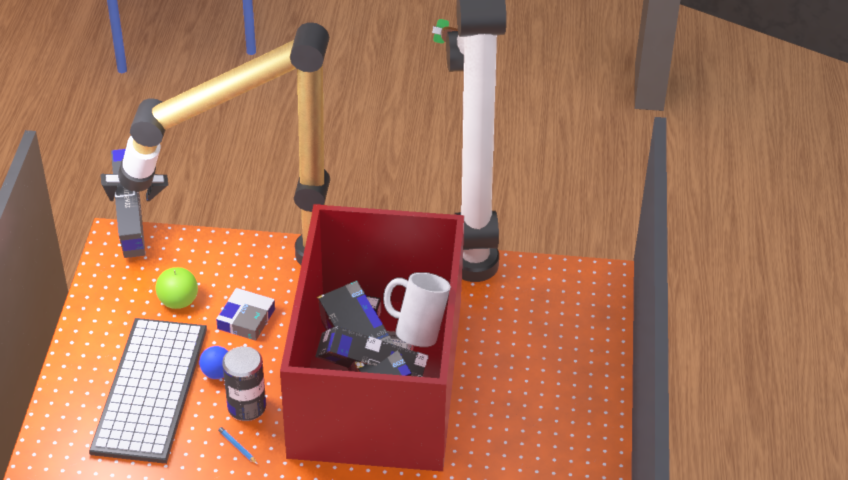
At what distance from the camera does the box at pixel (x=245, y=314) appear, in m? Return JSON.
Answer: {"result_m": 2.90}
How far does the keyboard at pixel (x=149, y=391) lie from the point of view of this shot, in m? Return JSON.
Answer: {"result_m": 2.78}
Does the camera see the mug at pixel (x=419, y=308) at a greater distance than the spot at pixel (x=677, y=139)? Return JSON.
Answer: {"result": false}
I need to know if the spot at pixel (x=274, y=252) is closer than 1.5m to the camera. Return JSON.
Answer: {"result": false}
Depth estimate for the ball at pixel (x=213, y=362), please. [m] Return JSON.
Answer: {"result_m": 2.79}
